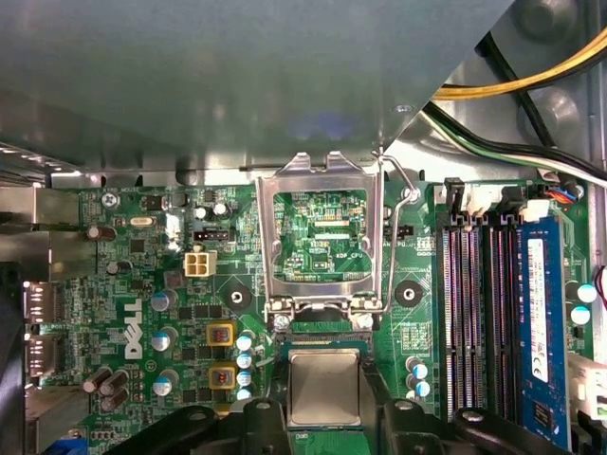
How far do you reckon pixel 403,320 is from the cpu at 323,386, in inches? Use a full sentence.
In the real scene, pixel 403,320 and the cpu at 323,386 are separated by 2 inches, point to point.
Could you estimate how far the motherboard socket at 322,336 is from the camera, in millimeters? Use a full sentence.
Along the camera's viewing axis, the motherboard socket at 322,336 is 159 millimeters out.
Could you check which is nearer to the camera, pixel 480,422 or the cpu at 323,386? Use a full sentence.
Between pixel 480,422 and the cpu at 323,386, the one more in the foreground is pixel 480,422.
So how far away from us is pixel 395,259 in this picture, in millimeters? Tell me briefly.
Pixel 395,259 sits 165 millimeters from the camera.
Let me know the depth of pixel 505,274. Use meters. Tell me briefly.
Pixel 505,274 has a depth from the camera of 0.16 meters.
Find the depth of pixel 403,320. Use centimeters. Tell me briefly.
Along the camera's viewing axis, pixel 403,320 is 16 centimeters out.
